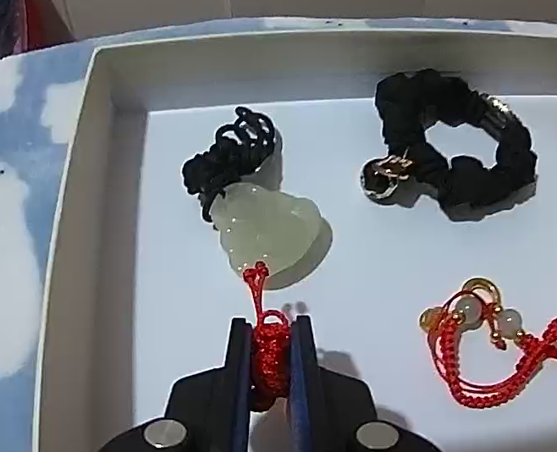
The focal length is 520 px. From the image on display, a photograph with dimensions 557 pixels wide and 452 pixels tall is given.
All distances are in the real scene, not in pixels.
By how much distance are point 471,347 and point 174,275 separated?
0.094 m

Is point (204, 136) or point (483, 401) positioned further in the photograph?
point (204, 136)

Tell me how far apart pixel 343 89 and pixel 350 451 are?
0.156 meters

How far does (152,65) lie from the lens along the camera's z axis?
0.604 feet

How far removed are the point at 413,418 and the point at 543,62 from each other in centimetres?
16.0

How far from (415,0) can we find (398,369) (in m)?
0.992

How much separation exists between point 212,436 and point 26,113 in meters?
0.175

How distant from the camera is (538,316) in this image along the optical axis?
0.504ft

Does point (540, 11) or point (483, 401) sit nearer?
point (483, 401)

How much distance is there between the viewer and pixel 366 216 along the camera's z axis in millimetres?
174

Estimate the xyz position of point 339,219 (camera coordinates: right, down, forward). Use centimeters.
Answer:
(2.0, -0.2, 17.4)

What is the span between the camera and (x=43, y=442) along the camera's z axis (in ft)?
0.323

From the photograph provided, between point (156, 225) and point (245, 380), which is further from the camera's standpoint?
point (156, 225)

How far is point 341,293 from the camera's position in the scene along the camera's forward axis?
15.8 cm

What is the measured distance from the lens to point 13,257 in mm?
162

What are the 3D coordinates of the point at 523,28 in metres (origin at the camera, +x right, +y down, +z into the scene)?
(0.136, -0.108, 0.251)

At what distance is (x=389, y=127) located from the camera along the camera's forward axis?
0.180 m

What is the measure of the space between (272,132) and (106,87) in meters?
0.064

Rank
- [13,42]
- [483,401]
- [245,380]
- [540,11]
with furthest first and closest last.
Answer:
[540,11] → [13,42] → [483,401] → [245,380]

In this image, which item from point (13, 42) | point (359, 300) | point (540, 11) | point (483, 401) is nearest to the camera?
point (483, 401)

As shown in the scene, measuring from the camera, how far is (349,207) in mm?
176

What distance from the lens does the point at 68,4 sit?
2.820 feet

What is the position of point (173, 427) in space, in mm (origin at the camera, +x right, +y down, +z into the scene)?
(-16, 32, 78)
